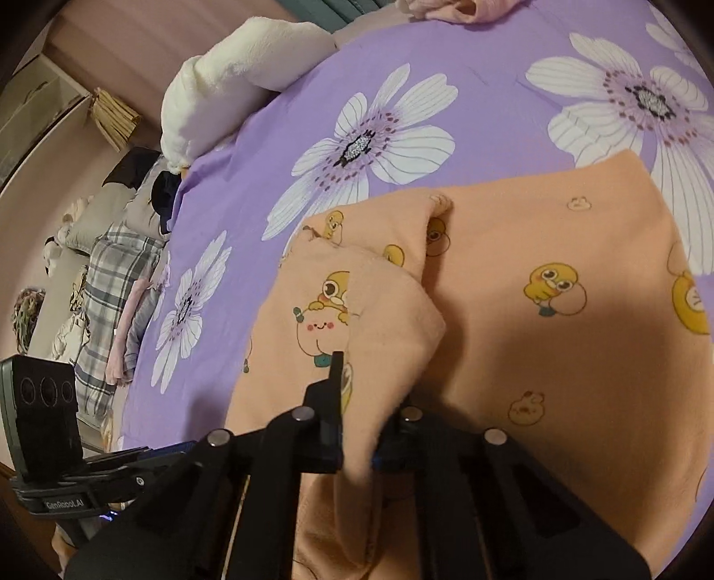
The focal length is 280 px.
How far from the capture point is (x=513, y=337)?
0.291 ft

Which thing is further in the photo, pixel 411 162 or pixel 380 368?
pixel 411 162

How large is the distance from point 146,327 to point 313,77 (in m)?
0.64

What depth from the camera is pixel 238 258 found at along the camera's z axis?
0.30m

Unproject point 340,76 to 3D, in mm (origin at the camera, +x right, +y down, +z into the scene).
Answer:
(-26, -321, 315)

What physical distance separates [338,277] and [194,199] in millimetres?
540

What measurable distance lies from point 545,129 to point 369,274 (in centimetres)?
15.2

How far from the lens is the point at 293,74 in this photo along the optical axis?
333 mm

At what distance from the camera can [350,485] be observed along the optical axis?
0.230 feet

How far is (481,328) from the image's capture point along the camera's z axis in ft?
0.32

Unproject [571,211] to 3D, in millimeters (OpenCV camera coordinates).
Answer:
(95, -36, 91)

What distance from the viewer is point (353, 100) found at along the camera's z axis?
0.30m

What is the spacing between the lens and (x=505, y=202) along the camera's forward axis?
0.381ft

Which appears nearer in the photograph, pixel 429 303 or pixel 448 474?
pixel 448 474

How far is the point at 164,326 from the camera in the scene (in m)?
0.41

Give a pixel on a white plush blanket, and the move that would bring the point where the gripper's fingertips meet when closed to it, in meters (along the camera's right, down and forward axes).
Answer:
[232, 75], offset (-0.203, -0.384, 0.173)

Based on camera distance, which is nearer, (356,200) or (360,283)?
(360,283)

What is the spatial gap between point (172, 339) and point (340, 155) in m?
0.36
